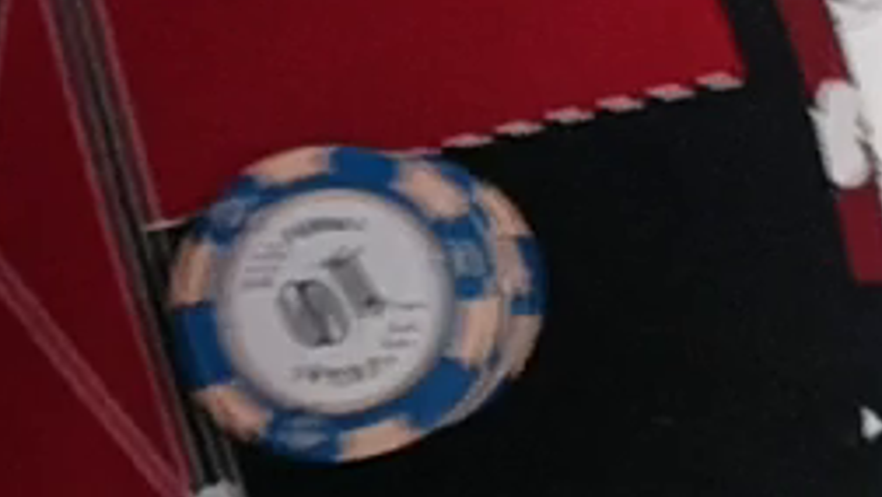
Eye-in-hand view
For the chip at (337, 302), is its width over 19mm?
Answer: yes
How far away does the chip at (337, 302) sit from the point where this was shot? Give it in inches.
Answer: about 5.8in
